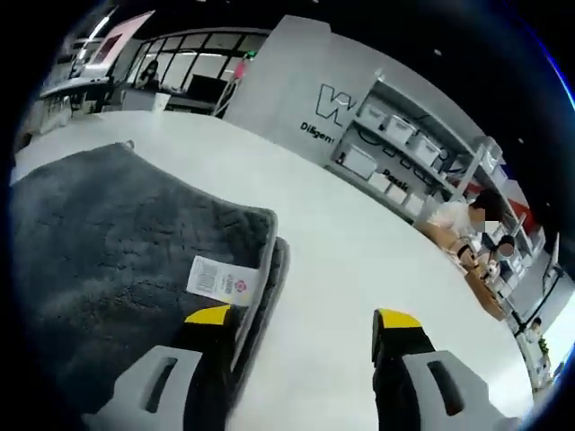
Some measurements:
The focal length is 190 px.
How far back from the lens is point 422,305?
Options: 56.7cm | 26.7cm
26.7cm
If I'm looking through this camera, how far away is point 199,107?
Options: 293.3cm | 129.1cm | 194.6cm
194.6cm
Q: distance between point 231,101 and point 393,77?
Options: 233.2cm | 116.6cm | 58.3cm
233.2cm
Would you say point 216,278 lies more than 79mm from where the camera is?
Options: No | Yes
Yes
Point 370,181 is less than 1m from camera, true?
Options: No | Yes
No
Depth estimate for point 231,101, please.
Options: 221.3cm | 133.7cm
221.3cm
